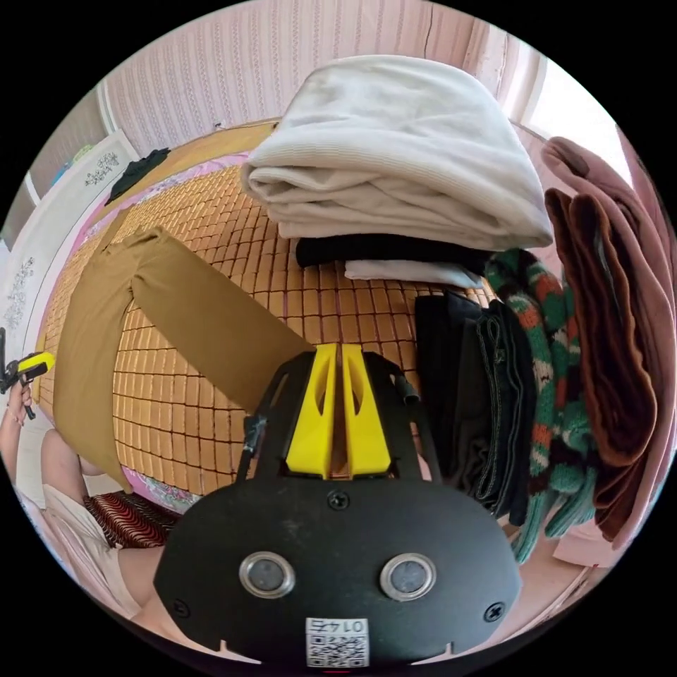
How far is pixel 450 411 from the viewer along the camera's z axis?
199 mm

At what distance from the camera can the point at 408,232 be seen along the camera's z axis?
19.3 centimetres

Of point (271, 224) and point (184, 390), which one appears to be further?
point (271, 224)

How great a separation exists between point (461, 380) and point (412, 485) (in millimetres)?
198

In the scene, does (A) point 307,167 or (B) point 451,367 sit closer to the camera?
(A) point 307,167

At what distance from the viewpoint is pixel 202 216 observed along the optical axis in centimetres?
35.6

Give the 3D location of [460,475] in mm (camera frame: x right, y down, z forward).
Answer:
(132, 142, 162)

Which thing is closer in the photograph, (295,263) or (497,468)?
(497,468)

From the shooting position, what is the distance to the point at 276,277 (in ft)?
0.963

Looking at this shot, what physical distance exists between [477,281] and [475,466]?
0.282 meters

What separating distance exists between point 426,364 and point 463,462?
0.125 meters

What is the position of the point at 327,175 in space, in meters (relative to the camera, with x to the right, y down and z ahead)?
(-0.010, -0.142, 0.131)

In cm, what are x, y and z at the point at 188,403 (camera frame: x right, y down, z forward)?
(-21.5, 8.4, 22.5)

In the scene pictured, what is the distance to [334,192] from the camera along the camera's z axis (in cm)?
14.5

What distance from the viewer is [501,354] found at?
16.9cm

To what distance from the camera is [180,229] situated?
1.124 ft

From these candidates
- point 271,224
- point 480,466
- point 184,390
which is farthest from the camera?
point 271,224

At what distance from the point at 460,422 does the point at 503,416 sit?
4.9 centimetres

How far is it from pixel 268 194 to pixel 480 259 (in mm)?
296

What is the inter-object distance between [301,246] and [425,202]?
17.5 cm

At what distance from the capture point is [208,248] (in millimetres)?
319

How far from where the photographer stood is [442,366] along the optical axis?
0.219m

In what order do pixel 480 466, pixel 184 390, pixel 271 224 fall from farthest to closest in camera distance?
pixel 271 224
pixel 184 390
pixel 480 466
